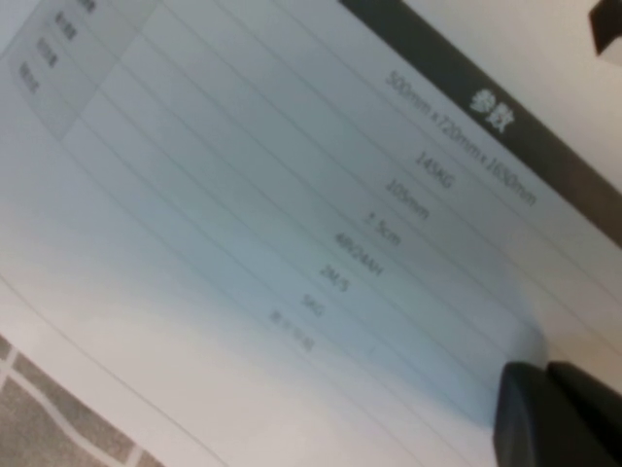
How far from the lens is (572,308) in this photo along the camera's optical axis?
122 mm

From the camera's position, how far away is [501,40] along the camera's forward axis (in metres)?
0.118

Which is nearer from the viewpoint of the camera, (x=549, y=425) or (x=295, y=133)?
(x=549, y=425)

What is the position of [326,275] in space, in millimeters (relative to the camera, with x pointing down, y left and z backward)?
(6, -4, -128)

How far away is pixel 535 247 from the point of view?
122 mm

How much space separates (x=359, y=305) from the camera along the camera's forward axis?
128 mm

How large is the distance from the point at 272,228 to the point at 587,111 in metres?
0.068

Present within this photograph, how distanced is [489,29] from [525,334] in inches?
2.46

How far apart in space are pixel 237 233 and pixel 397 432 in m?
0.056

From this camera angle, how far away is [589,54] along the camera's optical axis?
4.53 inches

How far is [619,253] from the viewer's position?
0.120m

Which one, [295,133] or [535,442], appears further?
[295,133]

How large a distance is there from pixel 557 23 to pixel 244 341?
0.302 feet

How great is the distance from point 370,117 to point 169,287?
59 mm

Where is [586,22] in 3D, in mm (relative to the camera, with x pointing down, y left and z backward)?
(-43, -53, -114)

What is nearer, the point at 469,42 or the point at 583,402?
the point at 583,402

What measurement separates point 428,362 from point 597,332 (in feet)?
0.114

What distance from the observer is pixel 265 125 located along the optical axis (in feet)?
0.417

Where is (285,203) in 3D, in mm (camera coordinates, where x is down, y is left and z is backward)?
(-9, 5, -128)

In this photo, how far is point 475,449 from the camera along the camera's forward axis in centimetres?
12.8

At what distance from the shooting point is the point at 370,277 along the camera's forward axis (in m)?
0.127
